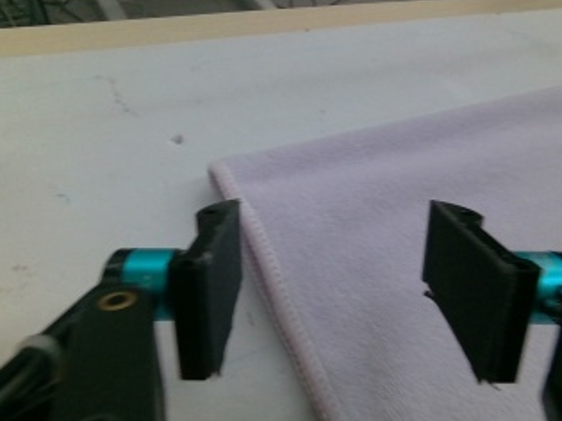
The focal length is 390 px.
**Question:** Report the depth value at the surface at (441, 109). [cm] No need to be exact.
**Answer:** That's 24 centimetres.

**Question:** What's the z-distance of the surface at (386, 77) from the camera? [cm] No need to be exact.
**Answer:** It's about 26 centimetres away.

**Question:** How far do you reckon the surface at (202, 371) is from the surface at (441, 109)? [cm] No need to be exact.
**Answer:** About 22 centimetres apart.

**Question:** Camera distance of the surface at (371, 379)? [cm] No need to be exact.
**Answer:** I'd say 13 centimetres.

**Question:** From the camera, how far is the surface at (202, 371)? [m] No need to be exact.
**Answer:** About 0.08 metres from the camera.

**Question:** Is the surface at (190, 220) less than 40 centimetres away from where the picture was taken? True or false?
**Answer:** True

